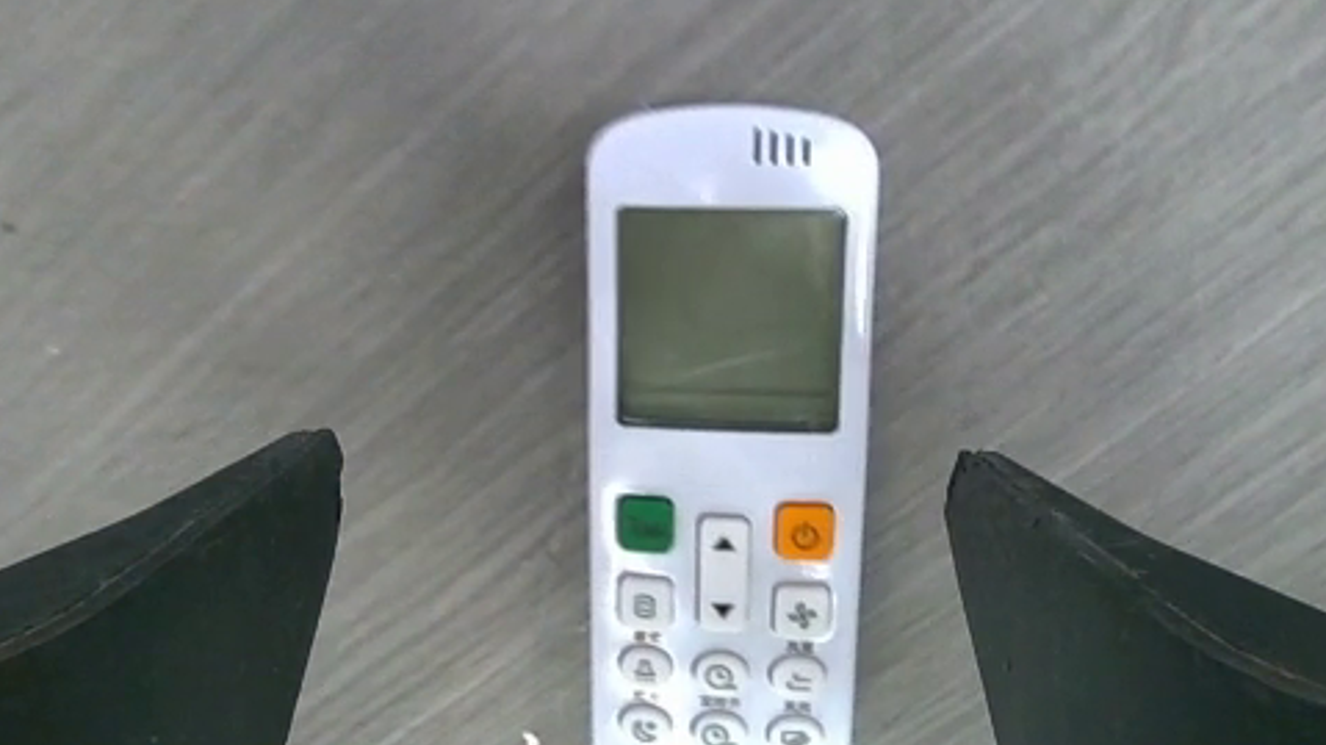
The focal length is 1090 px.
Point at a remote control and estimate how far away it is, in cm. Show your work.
Position in the image: (732, 217)
Endpoints: (591, 513), (862, 513)
Size in pixels = 862 - 591 = 271 px
True size ~ 4.5 cm
Distance = focal length * true size / size in pixels = 1090 * 4.5 / 271 = 18.1 cm
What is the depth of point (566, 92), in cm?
18.9
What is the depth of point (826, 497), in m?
0.177
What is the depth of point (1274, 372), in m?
0.188
